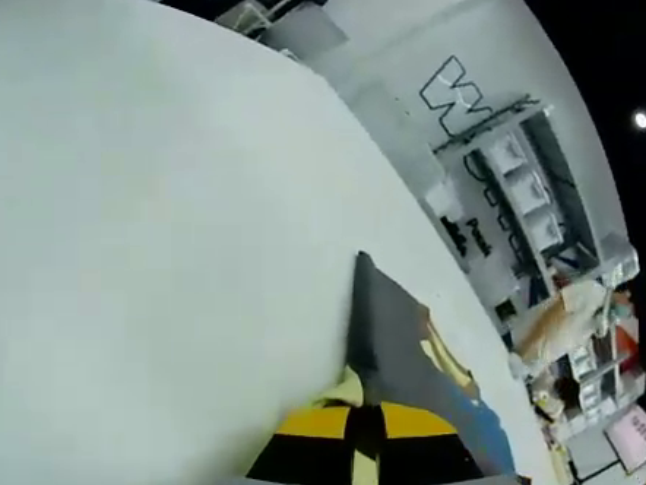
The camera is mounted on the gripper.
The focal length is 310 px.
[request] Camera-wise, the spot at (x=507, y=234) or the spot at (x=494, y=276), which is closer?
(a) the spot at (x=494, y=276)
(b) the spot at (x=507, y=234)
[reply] a
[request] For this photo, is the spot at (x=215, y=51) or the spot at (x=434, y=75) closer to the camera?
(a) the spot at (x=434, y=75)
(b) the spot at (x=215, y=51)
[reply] b
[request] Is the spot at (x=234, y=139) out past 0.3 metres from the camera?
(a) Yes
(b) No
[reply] b
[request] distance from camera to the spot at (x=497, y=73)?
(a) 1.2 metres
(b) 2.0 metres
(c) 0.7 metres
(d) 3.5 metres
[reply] b
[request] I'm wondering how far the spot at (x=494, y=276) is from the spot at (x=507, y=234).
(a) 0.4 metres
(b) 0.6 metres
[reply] b
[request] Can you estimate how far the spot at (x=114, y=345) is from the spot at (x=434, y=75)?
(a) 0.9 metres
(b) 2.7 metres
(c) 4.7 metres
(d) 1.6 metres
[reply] b
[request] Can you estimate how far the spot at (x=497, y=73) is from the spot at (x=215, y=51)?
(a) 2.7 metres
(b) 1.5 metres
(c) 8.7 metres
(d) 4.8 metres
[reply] a
